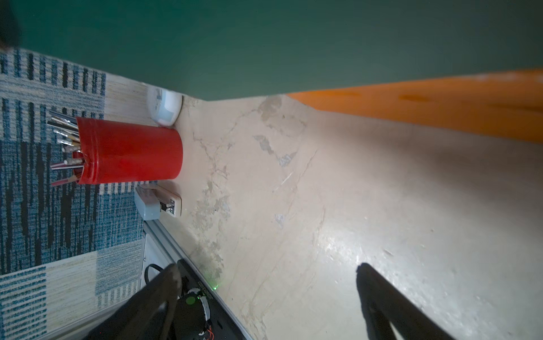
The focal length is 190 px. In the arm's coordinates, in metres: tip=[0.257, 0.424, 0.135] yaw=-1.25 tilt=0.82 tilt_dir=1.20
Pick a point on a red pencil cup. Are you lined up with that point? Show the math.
Red pencil cup: at (129, 153)
Spot straight below the gripper: (347, 226)
Offset right in the image ≈ -0.338 m
Offset up in the image ≈ 0.081 m
Image right, in the arm's axes = (cos(yaw), sin(yaw)) = (cos(-1.25), sin(-1.25)) = (0.315, -0.949)
Image up, in the arm's axes = (-sin(yaw), cos(yaw)) = (0.949, 0.315)
Move = offset right × image right + offset up × image up = -0.338 × (0.315, -0.949) + 0.081 × (0.949, 0.315) = (-0.030, 0.346) m
New position = tip + move = (0.257, 0.424) + (-0.030, 0.346) = (0.227, 0.770) m
Distance to move = √((-0.030)² + 0.346²) = 0.347 m
Lined up (within 0.02 m)? 0.347 ≥ 0.02, so no
